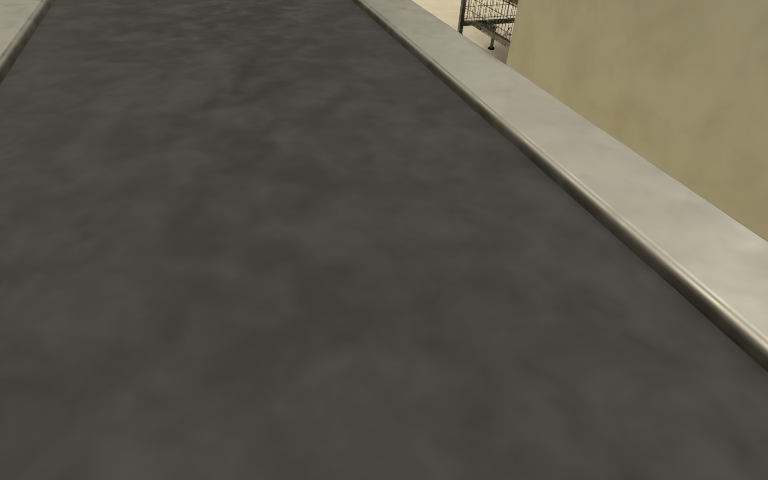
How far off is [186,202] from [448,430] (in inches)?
11.51

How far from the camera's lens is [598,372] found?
302 mm

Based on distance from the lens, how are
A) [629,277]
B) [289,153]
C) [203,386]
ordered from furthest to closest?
[289,153]
[629,277]
[203,386]

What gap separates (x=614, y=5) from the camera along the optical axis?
201.5 cm

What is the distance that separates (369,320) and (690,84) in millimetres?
1905

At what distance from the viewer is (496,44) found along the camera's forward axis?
3.761 meters

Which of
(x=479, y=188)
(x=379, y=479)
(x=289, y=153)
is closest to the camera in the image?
(x=379, y=479)

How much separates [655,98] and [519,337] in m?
1.953

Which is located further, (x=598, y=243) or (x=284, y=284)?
(x=598, y=243)

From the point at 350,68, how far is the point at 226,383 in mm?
521

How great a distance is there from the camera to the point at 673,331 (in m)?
0.330

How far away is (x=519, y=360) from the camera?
30.7 centimetres

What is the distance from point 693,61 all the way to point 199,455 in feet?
6.666

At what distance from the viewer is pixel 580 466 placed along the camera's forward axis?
0.838ft

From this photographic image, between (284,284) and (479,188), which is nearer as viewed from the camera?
(284,284)

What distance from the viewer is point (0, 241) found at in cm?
37.6

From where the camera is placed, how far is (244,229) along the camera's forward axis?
39.9 cm

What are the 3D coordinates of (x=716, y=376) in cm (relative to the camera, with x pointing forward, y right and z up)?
(30.3, 20.5, -8.4)

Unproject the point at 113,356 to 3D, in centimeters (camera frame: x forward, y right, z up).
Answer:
(29.8, -16.4, -7.0)

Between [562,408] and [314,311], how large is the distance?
0.165m

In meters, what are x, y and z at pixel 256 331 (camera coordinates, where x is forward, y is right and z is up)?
(0.317, -0.082, -0.059)

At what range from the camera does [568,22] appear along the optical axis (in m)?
2.283

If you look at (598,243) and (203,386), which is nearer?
(203,386)
